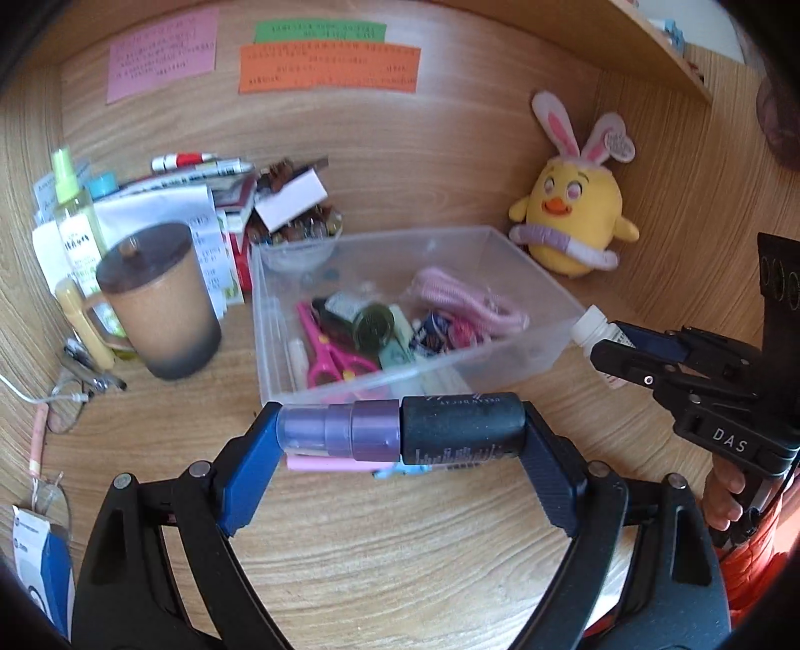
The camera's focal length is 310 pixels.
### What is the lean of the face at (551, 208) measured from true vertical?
21 deg

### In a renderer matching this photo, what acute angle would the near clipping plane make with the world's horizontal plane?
47 deg

